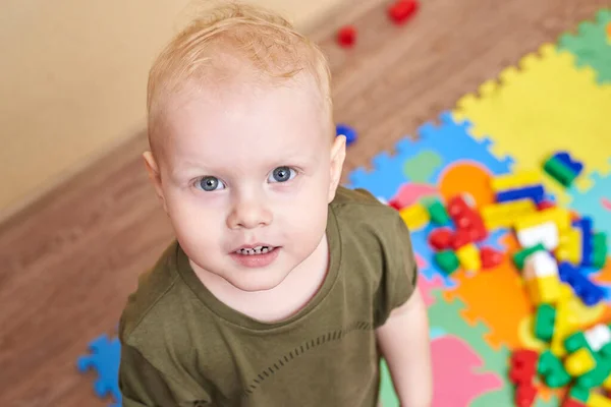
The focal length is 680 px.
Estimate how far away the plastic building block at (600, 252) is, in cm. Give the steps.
Edges: (600, 232), (599, 268)
True span ≈ 6.7 cm
Apparent span = √((600 - 599)² + (268 - 232)²) = 36 px
Depth = focal length · true span / apparent span = 680 · 6.7 / 36 = 126.6 cm
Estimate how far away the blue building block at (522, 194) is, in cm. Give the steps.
Edges: (495, 199), (544, 193)
True span ≈ 9.6 cm
Apparent span = √((544 - 495)² + (199 - 193)²) = 49 px
Depth = focal length · true span / apparent span = 680 · 9.6 / 49 = 133.2 cm
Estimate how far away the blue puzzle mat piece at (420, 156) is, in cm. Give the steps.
Edges: (350, 173), (490, 143)
True span ≈ 29.8 cm
Apparent span = √((490 - 350)² + (173 - 143)²) = 143 px
Depth = focal length · true span / apparent span = 680 · 29.8 / 143 = 141.7 cm
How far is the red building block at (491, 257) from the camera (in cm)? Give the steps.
Edges: (480, 257), (503, 257)
True span ≈ 4.4 cm
Apparent span = 503 - 480 = 23 px
Depth = focal length · true span / apparent span = 680 · 4.4 / 23 = 130.1 cm
